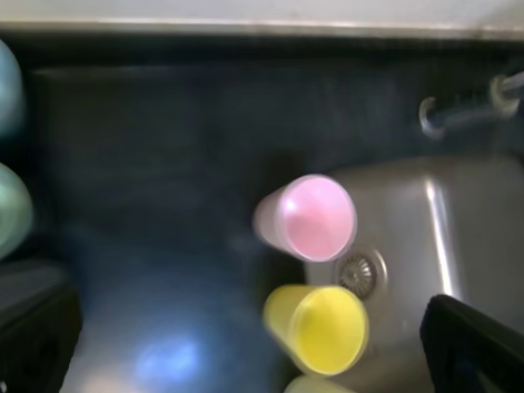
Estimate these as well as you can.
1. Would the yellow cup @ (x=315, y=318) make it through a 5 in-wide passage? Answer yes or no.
yes
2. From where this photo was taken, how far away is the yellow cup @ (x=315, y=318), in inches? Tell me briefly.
The yellow cup @ (x=315, y=318) lies at roughly 14.4 in from the camera.
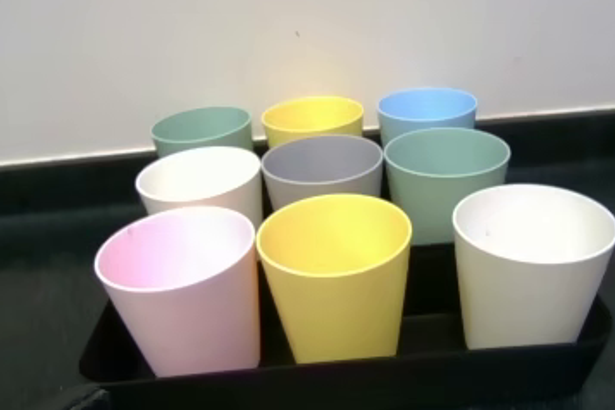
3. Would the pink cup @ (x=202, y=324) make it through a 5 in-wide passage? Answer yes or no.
yes
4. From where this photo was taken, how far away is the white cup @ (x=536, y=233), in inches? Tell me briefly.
The white cup @ (x=536, y=233) lies at roughly 13.0 in from the camera.
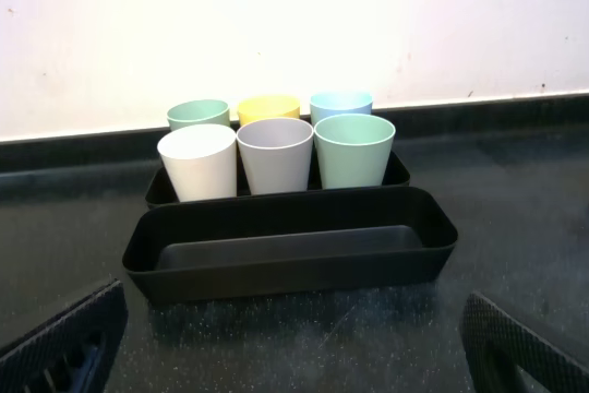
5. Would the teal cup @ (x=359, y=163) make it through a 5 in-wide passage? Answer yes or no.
yes
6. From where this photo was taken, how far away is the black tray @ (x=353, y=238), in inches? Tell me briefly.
The black tray @ (x=353, y=238) lies at roughly 14.1 in from the camera.
